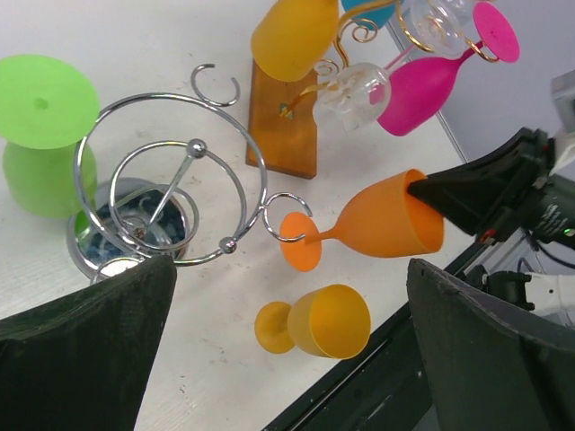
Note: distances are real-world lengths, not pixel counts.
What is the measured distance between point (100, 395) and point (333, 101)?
40.8 cm

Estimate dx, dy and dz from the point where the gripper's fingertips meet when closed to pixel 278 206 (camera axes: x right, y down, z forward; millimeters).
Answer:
(-16, -32, 480)

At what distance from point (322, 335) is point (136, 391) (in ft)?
1.182

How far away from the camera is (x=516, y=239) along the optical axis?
88.8 centimetres

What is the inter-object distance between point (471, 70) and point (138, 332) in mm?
930

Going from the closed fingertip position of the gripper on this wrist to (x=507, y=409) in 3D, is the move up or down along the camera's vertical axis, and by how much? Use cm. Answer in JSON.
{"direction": "down", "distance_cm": 1.9}

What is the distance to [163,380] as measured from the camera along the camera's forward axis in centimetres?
49.0

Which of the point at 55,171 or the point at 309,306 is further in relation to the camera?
the point at 309,306

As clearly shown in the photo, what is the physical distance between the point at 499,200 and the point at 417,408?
453 mm

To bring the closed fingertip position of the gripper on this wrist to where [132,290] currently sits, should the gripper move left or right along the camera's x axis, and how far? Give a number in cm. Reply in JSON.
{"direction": "left", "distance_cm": 4.6}

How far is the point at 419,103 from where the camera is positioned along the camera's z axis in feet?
1.576

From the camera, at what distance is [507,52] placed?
405 mm

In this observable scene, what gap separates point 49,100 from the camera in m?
0.290

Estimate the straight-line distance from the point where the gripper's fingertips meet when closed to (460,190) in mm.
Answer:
272

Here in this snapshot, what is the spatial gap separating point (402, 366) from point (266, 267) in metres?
0.295

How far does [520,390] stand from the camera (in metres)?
0.069

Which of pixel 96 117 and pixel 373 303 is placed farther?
pixel 373 303

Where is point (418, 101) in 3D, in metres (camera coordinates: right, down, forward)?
(0.163, -0.141, 0.478)

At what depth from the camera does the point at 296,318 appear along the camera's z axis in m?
0.453

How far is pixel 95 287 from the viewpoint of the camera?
10.7 cm

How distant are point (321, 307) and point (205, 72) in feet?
1.381

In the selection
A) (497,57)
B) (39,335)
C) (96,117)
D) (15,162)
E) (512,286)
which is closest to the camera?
(39,335)

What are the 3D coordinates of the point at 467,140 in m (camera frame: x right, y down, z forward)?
(0.433, -0.180, 0.916)

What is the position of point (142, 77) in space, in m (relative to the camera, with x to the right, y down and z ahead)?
(-0.215, -0.205, 0.587)

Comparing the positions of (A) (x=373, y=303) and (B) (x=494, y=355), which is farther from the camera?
(A) (x=373, y=303)

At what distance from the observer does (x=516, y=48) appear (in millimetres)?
418

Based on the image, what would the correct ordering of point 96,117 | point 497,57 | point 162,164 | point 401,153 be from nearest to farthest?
point 96,117
point 497,57
point 162,164
point 401,153
